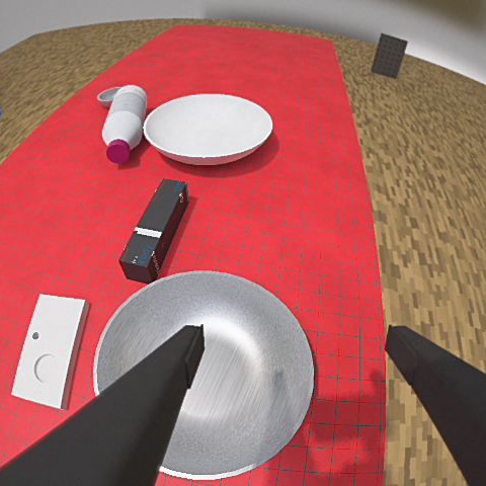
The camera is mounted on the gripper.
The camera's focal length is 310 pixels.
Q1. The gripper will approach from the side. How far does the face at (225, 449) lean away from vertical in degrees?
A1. About 50°.

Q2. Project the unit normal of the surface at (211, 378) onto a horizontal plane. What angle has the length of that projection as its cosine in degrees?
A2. About 90°.

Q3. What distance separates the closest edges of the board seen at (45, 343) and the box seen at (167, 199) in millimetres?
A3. About 45 millimeters.

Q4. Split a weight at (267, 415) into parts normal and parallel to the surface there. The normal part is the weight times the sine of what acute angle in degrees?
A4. About 53°.

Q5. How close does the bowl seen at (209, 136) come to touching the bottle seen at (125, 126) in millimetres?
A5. About 7 millimeters.

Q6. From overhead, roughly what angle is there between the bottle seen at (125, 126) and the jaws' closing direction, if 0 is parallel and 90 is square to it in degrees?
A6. About 77°.

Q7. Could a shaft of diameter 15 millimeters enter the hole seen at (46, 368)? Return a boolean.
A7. True

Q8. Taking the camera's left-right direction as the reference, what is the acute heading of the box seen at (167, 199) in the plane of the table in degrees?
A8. About 79°.

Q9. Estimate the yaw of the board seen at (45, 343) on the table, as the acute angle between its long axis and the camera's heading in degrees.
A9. About 3°.

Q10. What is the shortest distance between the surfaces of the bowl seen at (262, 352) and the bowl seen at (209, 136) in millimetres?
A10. About 150 millimeters.

